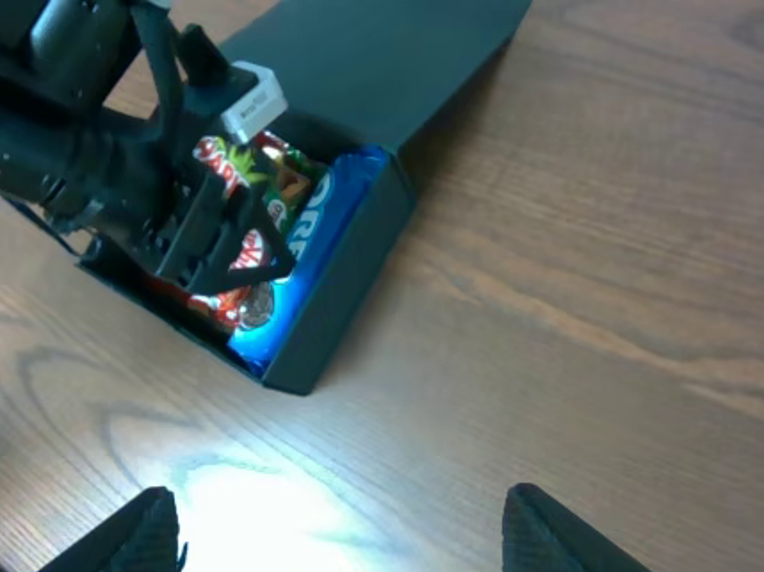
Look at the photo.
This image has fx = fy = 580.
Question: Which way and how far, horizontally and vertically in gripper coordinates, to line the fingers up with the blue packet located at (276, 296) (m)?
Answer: 0.040 m to the left, 0.081 m down

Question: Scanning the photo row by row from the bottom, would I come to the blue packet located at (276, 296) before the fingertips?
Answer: no

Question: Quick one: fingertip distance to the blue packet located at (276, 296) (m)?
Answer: 0.310 m

